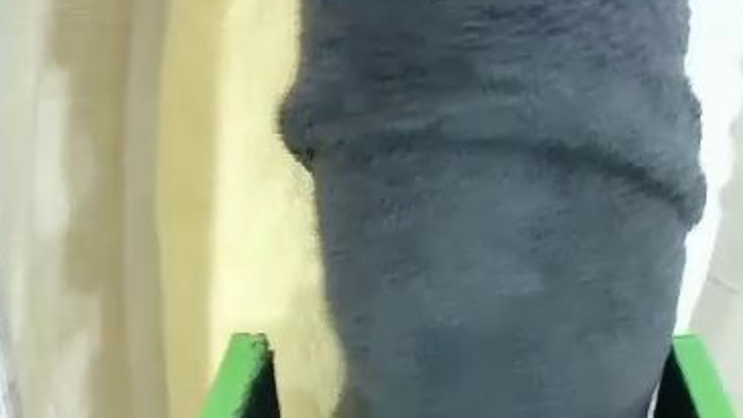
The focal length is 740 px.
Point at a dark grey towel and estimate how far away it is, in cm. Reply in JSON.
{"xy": [490, 116], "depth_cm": 10.8}
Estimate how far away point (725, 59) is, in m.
0.205
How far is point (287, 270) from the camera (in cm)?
17.2
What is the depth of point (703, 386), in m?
0.119
